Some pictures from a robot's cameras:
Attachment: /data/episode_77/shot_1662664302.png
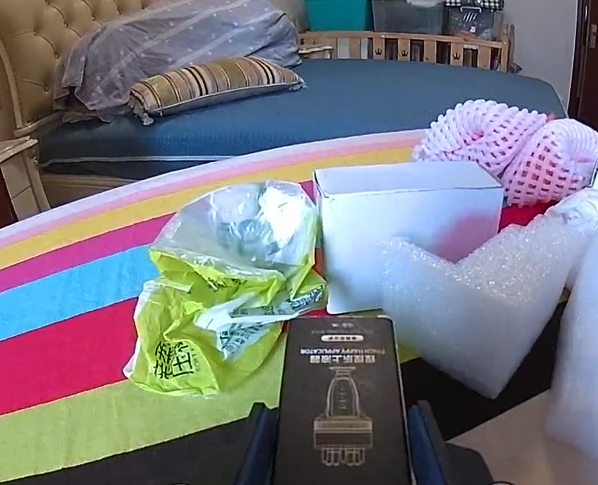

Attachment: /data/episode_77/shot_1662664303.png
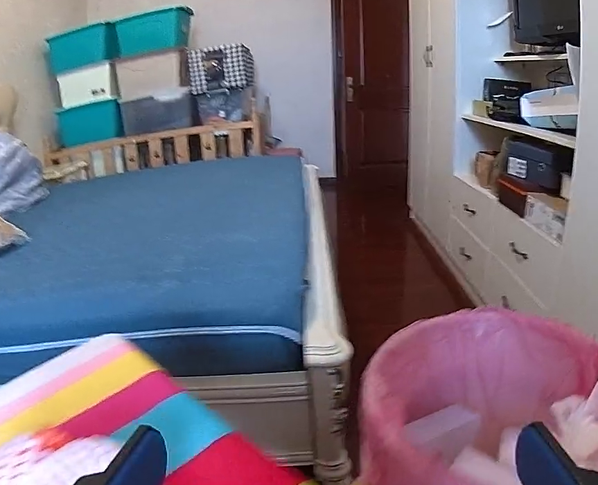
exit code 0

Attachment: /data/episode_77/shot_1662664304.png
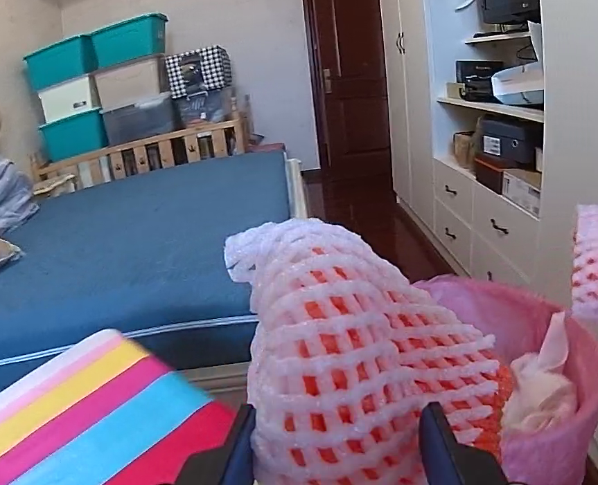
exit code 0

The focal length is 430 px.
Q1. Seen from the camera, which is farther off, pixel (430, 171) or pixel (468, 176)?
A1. pixel (430, 171)

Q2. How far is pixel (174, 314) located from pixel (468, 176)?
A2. 1296 mm

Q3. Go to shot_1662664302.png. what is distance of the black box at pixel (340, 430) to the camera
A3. 109 mm

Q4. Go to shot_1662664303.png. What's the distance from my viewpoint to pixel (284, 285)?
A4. 819 mm

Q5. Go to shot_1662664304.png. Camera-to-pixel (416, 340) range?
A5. 127 mm

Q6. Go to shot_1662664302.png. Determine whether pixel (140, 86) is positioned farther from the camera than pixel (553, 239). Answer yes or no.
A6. yes

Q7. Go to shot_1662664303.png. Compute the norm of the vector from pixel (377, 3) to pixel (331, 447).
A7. 3608 mm

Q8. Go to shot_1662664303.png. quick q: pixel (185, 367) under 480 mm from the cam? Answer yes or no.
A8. no

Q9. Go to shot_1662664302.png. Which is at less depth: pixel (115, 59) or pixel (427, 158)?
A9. pixel (427, 158)

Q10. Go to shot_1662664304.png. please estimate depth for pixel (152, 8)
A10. 3467 mm

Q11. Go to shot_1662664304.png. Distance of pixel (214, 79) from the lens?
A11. 2980 mm

